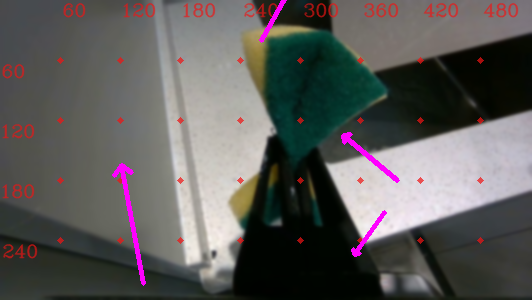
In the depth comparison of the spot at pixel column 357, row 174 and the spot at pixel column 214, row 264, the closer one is the spot at pixel column 214, row 264.
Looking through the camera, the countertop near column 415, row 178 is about 35.0 centimetres away.
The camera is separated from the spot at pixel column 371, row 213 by 32.8 centimetres.
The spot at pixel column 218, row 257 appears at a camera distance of 30.9 centimetres.
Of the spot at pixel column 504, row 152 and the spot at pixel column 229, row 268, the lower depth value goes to the spot at pixel column 229, row 268.
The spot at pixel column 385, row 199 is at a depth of 33.6 centimetres.
